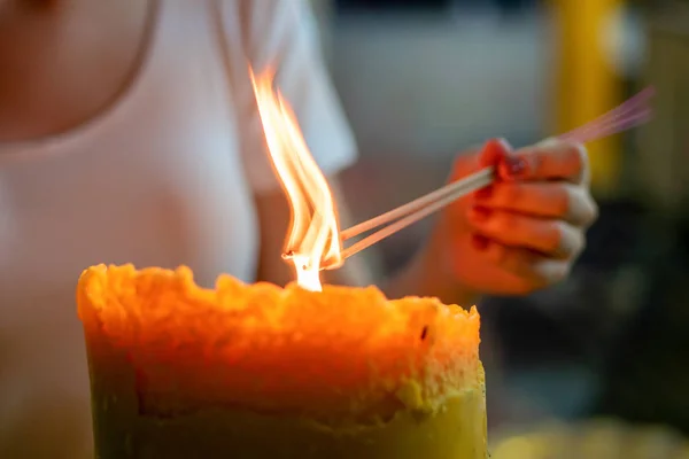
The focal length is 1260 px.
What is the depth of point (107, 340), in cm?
64.2
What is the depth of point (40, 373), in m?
0.904
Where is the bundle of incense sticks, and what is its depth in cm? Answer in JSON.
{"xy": [488, 177], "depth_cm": 83.7}
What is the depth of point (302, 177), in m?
0.744
